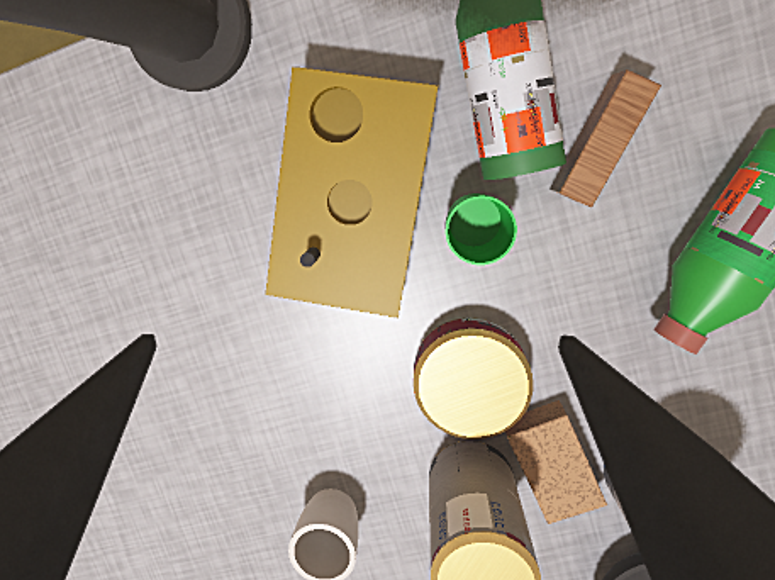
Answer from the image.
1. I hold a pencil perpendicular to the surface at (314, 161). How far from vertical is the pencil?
0°
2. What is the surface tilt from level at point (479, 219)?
0°
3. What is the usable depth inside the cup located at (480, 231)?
2 inches
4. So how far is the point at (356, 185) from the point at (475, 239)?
4 inches
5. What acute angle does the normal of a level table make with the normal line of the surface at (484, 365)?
0°
